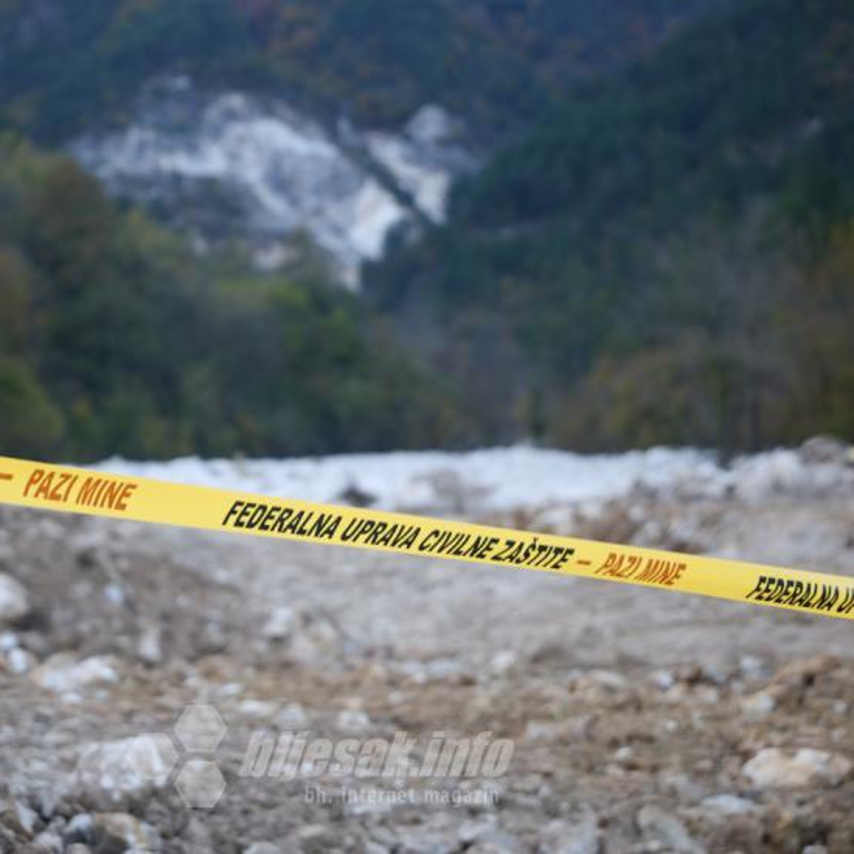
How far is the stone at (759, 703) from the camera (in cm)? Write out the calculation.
Opposite edges: (739, 703), (775, 703)
Physical size ~ 16.4 cm
Size in the image = 775 - 739 = 36 px
Focal length ~ 1280 px
Depth = focal length * physical size / size in the image = 1280 * 16.4 / 36 = 583.1 cm
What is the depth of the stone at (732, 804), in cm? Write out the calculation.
Opposite edges: (701, 802), (757, 807)
Physical size ~ 20.9 cm
Size in the image = sqrt((757 - 701)**2 + (807 - 802)**2) = 56 px
Depth = focal length * physical size / size in the image = 1280 * 20.9 / 56 = 477.7 cm
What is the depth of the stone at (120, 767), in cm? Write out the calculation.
Opposite edges: (74, 782), (176, 762)
Physical size ~ 37.1 cm
Size in the image = sqrt((176 - 74)**2 + (782 - 762)**2) = 104 px
Depth = focal length * physical size / size in the image = 1280 * 37.1 / 104 = 456.6 cm
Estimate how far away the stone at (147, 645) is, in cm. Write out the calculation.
Opposite edges: (149, 626), (149, 663)
Physical size ~ 24.4 cm
Size in the image = 663 - 626 = 37 px
Depth = focal length * physical size / size in the image = 1280 * 24.4 / 37 = 844.1 cm
